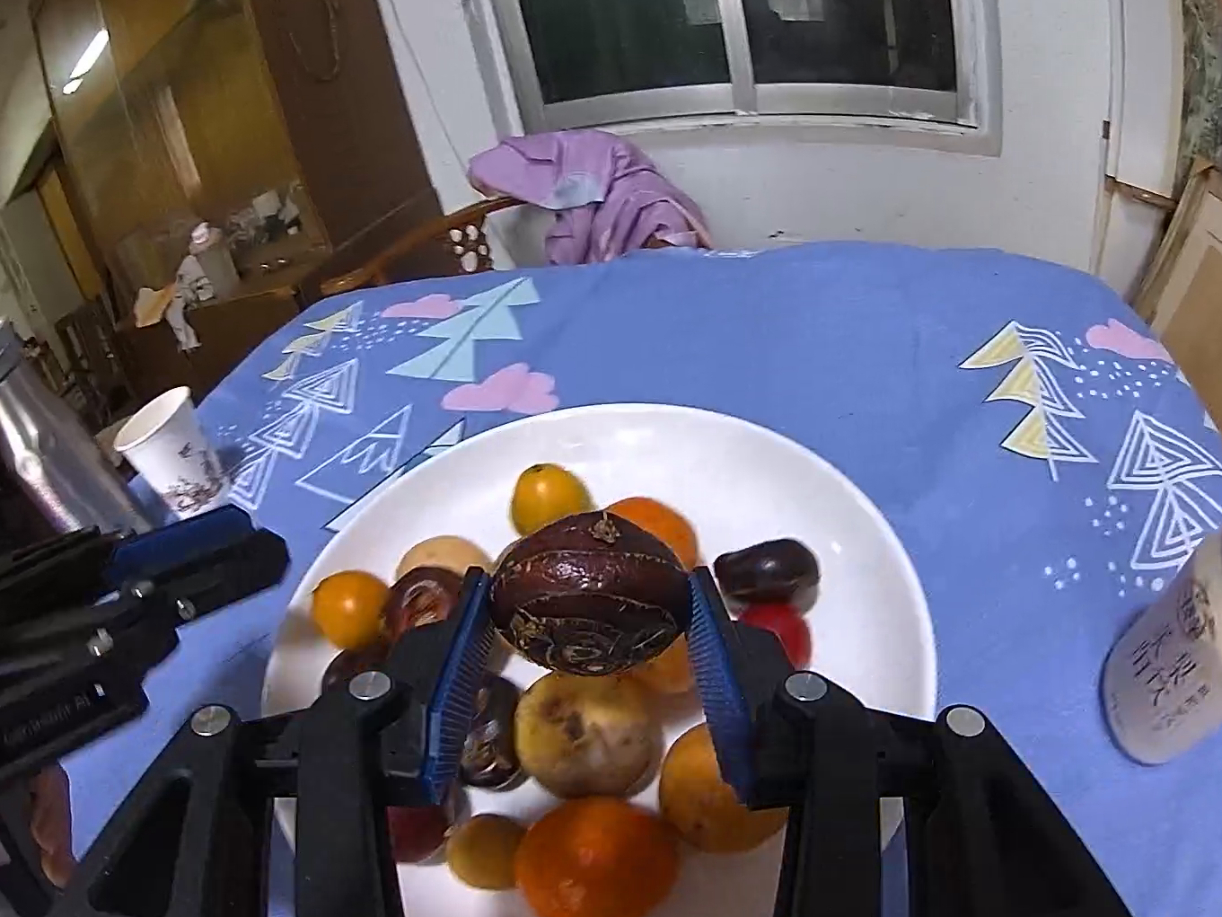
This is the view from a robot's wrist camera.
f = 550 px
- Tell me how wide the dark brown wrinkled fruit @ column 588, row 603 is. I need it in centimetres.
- 4.0 centimeters.
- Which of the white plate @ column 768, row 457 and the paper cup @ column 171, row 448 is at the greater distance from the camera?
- The paper cup.
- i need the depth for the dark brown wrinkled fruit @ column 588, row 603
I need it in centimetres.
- 10.4 centimeters.
